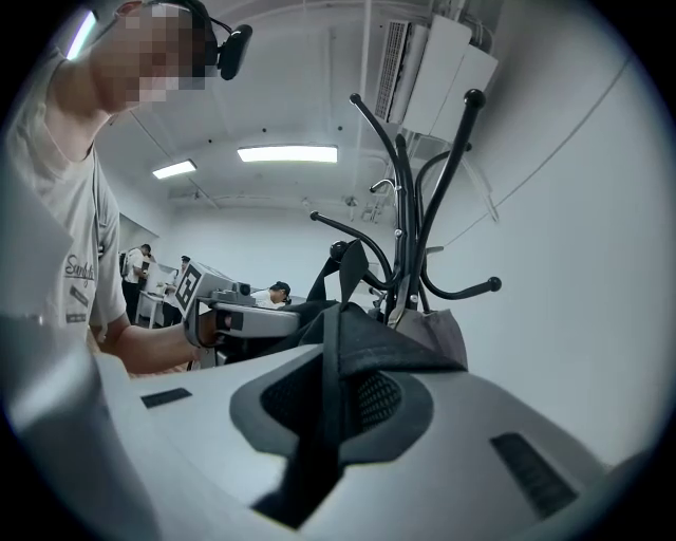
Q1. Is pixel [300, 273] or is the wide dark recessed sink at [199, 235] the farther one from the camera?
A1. can't see any wide dark recessed sink

Q2. Locate a grey bag with one point.
A2. [438, 333]

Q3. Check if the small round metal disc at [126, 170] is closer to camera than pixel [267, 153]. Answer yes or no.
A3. small round metal disc not visible

Q4. How far off is pixel [378, 170] from whoever took this picture in m? A rough figure will do. Digits only.
A4. 2.0

